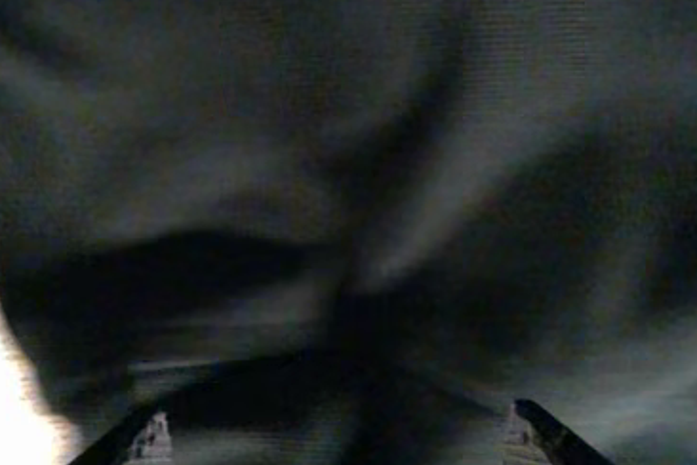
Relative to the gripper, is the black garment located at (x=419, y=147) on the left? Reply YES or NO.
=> NO.
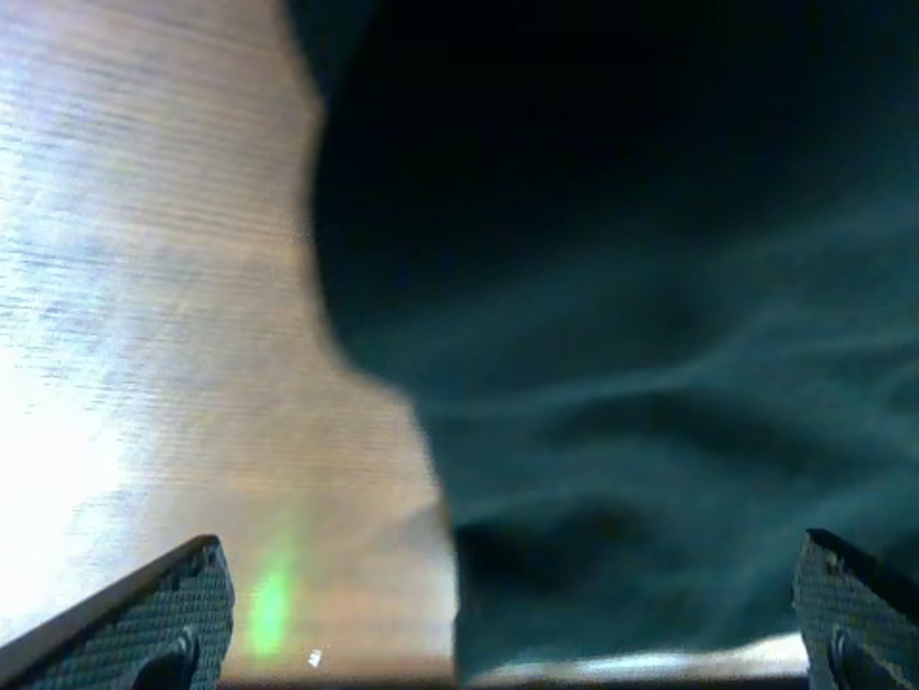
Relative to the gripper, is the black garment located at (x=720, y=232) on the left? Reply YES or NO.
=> NO.
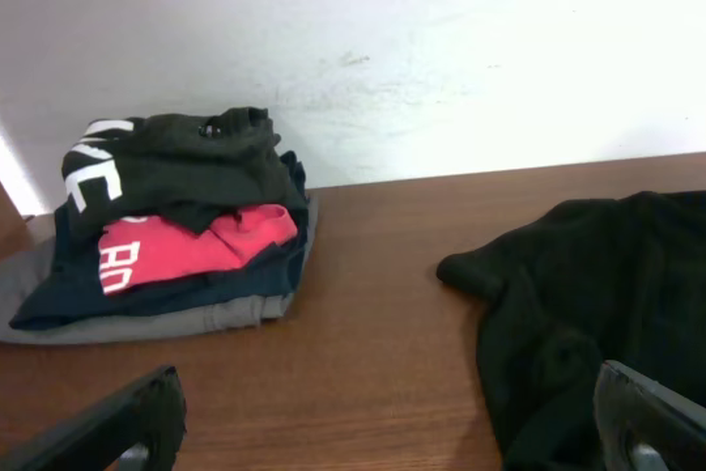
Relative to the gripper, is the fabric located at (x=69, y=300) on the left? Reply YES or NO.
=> YES.
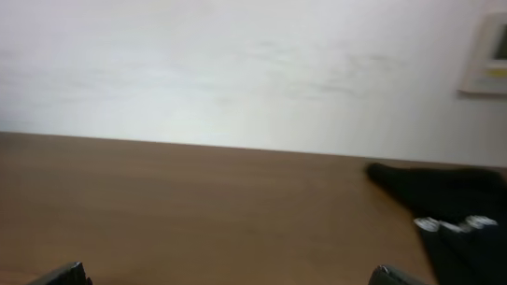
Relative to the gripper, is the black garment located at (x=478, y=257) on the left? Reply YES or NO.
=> NO.
